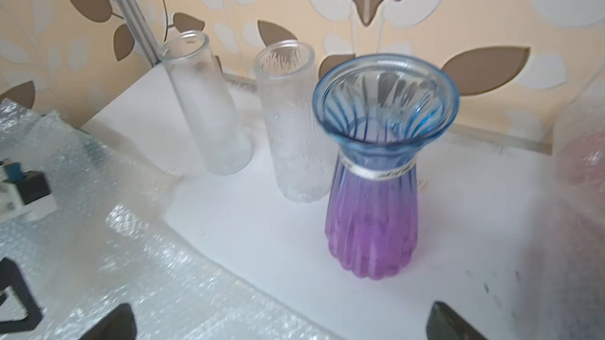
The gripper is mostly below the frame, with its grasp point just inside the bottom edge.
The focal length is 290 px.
Prompt: Follow the gripper's pointing line: does it get within 2 inches of the vase at x=386, y=102? Answer yes or no.
Response: No.

Prompt: Is the gripper going to be short of the vase at x=386, y=102 even after moving 4 inches in the direction it points? Answer yes or no.
Response: Yes.

